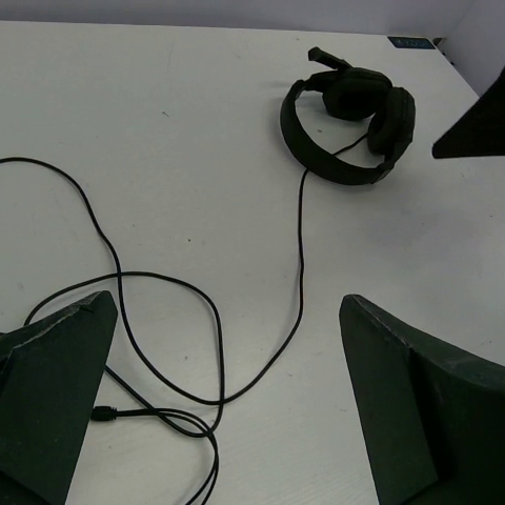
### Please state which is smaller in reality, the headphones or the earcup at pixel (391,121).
The earcup.

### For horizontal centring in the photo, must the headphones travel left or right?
Left.

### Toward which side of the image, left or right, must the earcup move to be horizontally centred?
Left.

